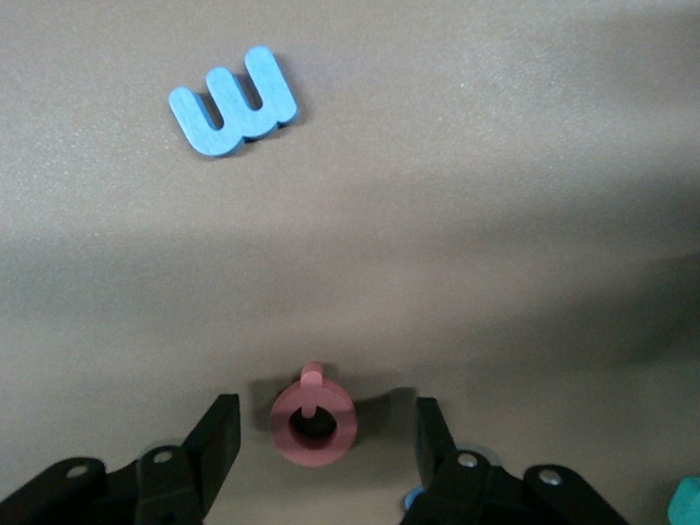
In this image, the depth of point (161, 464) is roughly 109 mm.
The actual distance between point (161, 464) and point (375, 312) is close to 82 mm.
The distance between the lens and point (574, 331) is 158 mm.
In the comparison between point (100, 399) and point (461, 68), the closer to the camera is point (461, 68).
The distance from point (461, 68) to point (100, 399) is 177 mm.
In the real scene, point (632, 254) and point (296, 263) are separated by 122 mm, point to point.
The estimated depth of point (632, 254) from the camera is 153 mm.
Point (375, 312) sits 155 mm from the camera.
